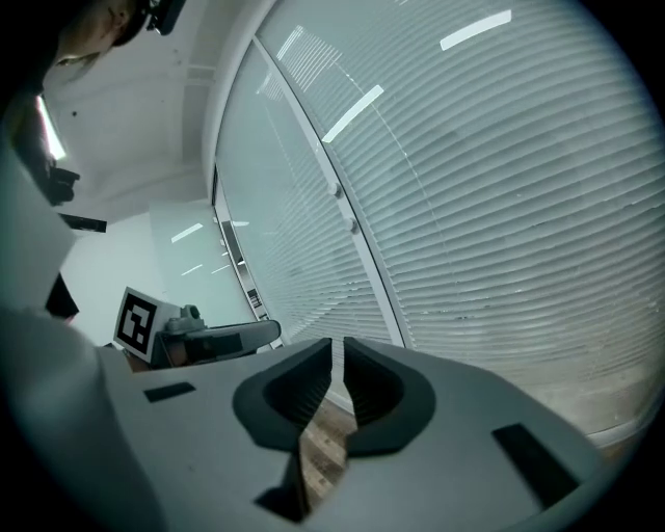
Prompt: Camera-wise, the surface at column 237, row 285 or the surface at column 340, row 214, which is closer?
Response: the surface at column 340, row 214

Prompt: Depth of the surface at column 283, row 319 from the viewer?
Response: 106 centimeters

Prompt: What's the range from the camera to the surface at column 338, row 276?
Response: 52 centimeters

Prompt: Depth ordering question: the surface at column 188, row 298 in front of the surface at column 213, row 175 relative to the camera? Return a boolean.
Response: false

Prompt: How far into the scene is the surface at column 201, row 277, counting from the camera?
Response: 169 centimeters

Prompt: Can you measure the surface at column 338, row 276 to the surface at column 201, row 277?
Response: 211 centimeters

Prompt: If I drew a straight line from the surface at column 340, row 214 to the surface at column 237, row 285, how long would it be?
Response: 204 centimeters

